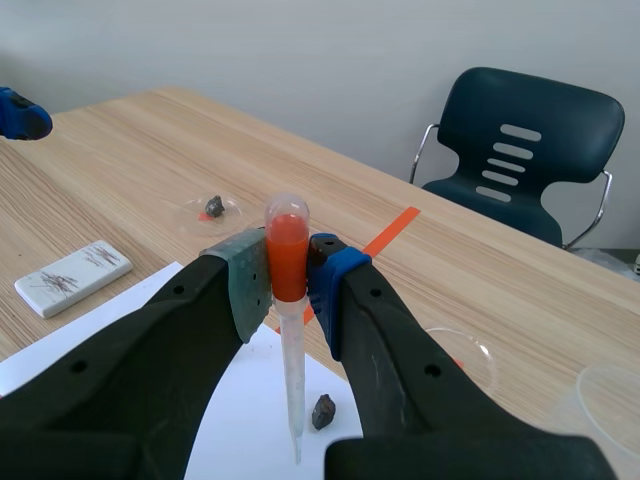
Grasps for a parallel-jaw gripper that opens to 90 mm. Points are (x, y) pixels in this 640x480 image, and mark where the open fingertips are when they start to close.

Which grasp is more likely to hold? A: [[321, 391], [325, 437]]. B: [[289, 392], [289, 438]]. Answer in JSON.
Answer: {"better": "A", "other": "misses"}

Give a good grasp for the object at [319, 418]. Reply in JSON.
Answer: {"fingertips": [[303, 405], [343, 424]]}

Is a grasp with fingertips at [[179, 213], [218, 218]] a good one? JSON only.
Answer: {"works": false, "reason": "misses"}

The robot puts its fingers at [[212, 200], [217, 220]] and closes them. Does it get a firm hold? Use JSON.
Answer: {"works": true}

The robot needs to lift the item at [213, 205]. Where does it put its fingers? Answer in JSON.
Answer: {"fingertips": [[196, 206], [234, 212]]}

